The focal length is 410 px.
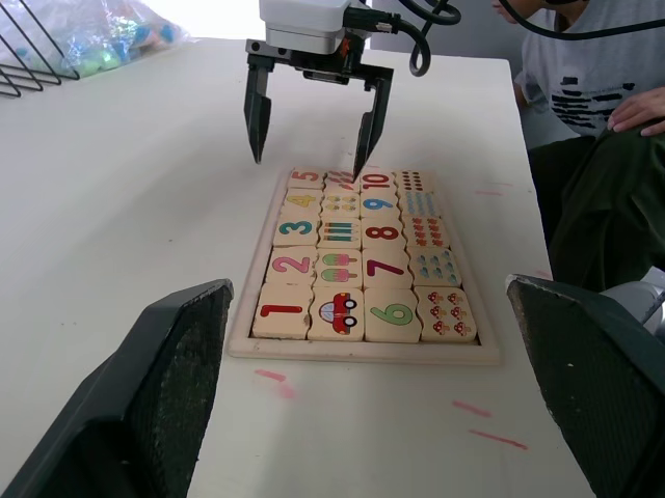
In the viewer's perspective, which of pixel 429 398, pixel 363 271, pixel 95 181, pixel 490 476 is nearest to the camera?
pixel 490 476

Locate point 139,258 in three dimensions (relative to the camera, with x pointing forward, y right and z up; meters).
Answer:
(0.255, -0.120, -0.008)

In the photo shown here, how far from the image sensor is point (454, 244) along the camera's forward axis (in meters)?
0.27

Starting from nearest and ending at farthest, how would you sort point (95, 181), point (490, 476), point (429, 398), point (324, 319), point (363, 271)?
point (490, 476) → point (429, 398) → point (324, 319) → point (363, 271) → point (95, 181)

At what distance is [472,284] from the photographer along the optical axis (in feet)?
0.78

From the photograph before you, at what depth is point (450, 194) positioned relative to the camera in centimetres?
32.8

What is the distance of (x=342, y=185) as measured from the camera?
325 millimetres

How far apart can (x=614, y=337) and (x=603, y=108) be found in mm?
1007

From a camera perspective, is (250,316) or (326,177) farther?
(326,177)

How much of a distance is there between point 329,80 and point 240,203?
0.380ft

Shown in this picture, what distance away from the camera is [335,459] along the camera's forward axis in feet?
0.52

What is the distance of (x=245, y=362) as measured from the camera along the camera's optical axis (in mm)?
196

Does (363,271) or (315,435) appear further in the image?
(363,271)

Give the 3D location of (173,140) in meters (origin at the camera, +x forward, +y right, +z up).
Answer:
(0.400, -0.156, 0.102)

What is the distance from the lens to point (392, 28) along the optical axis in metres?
0.26

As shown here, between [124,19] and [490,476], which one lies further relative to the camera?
[124,19]

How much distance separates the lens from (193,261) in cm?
25.4

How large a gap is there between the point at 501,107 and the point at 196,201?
0.38m

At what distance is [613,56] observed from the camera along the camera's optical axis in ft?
2.67

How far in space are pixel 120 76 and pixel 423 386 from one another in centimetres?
60.4

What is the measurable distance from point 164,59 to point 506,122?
53.5 cm

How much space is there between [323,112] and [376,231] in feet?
0.81

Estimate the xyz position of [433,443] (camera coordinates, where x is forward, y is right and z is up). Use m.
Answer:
(0.165, 0.040, -0.080)
